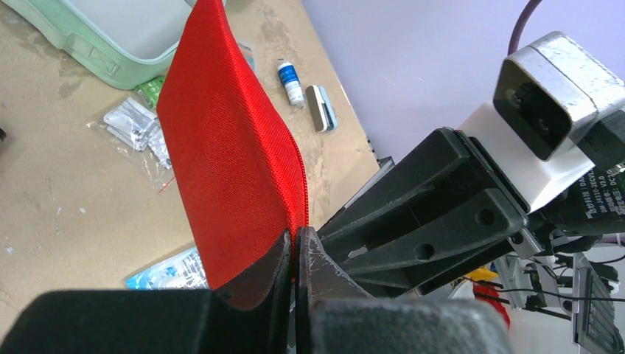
what depth is the point at x=267, y=309 at
Answer in millimetres. A rough figure will do. Digits only.
62

what depth is the point at x=505, y=242 at
Answer in millimetres. A rough figure will do. Digits only.
160

what depth is the point at x=27, y=80 at
Answer in millimetres. A rough figure will do. Digits only.
361

what depth is the point at x=581, y=206 at
Answer in millimetres. A rough figure will do. Digits only.
181

